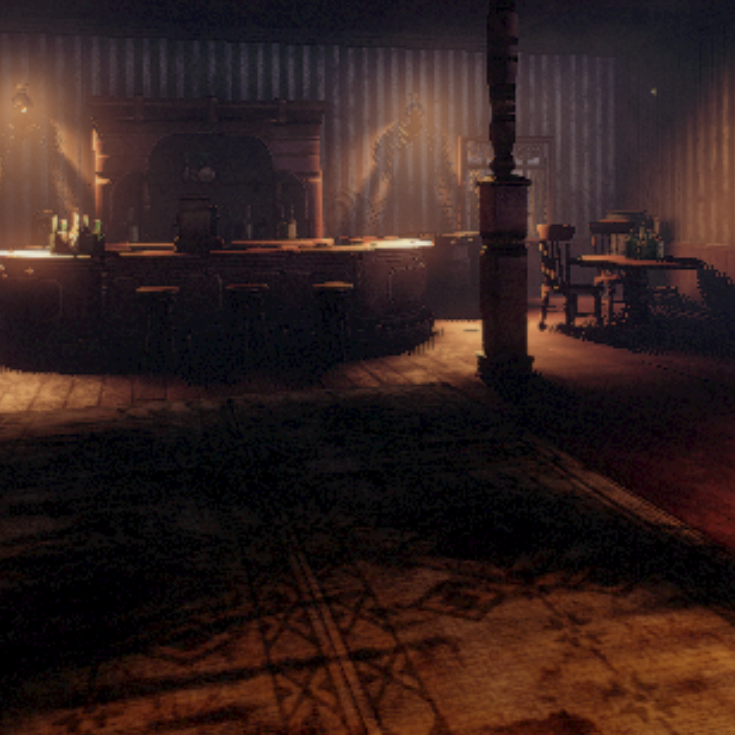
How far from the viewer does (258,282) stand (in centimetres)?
787

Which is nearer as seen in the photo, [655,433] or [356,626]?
[356,626]

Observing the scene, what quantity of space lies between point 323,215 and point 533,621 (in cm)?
858

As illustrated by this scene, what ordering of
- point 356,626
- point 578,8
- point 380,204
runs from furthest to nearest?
point 380,204 > point 578,8 > point 356,626

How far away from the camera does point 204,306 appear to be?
306 inches

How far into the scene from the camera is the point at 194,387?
6263mm

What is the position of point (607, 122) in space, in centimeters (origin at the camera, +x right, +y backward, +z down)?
(380, -1177, -393)

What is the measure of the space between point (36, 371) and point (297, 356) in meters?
2.37

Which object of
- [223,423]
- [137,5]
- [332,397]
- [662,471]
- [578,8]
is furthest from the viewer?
[578,8]

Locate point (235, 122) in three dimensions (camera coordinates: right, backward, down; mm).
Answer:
(-1792, -9775, -3316)

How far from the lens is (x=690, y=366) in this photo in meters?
7.04

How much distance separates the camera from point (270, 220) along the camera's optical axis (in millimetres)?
10533

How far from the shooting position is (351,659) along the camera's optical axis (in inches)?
104

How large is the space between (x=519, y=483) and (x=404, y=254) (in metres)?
4.79

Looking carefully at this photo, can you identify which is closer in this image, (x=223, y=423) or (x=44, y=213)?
(x=223, y=423)

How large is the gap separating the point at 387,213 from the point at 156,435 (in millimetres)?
6941

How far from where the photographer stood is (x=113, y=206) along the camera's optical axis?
9551 millimetres

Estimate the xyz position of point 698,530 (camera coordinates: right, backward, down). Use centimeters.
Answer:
(146, -370, 68)

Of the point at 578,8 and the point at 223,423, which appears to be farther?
the point at 578,8

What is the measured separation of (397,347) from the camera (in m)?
7.94

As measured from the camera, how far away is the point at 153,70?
9693 millimetres

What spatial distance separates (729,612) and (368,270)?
5.74 metres

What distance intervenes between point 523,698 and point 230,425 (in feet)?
9.71
